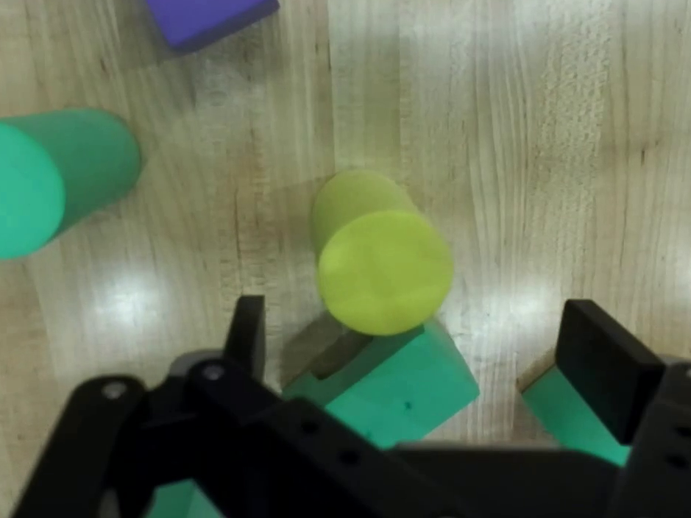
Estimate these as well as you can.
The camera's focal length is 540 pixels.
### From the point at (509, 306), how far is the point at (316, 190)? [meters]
0.100 meters

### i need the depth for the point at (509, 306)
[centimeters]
24.3 centimeters

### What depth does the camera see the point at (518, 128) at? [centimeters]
21.9 centimeters

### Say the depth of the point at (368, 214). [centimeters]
14.8 centimeters

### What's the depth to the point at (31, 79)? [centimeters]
20.4 centimeters

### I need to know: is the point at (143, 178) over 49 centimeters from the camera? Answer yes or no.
no

